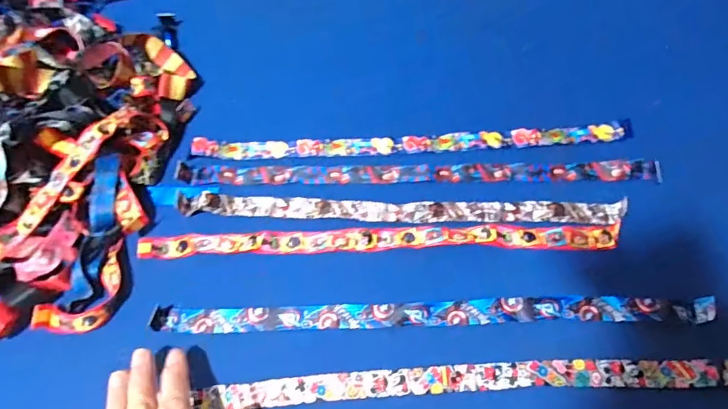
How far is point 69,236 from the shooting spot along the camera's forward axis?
422 mm

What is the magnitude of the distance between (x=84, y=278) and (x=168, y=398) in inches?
5.99

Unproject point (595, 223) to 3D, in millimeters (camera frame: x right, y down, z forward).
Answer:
(208, 17, 416)

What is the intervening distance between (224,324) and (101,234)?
0.483ft

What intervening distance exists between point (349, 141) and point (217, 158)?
135 mm

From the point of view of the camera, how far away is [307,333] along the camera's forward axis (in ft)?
1.279

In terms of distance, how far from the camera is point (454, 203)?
1.426 feet

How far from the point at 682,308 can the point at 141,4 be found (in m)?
0.695

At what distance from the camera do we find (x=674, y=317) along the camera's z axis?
0.372 m

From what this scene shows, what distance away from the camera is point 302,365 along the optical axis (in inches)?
14.95

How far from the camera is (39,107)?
17.53 inches

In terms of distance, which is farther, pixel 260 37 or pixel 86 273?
pixel 260 37

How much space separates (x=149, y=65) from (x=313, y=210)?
0.842 ft

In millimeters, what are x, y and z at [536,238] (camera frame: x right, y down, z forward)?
(153, 31, 411)

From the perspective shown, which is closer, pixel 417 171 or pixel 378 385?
pixel 378 385

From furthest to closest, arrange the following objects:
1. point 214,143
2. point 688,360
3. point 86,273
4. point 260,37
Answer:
point 260,37, point 214,143, point 86,273, point 688,360

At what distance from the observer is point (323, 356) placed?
38.2 cm

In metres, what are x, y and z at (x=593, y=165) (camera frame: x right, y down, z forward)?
(0.219, -0.037, 0.440)

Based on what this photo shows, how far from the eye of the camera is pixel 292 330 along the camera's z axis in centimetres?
39.2

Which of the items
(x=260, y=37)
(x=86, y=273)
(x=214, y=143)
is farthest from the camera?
(x=260, y=37)

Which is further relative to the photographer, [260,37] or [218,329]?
[260,37]

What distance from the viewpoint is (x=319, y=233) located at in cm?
42.8

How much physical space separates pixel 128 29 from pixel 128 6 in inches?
1.33
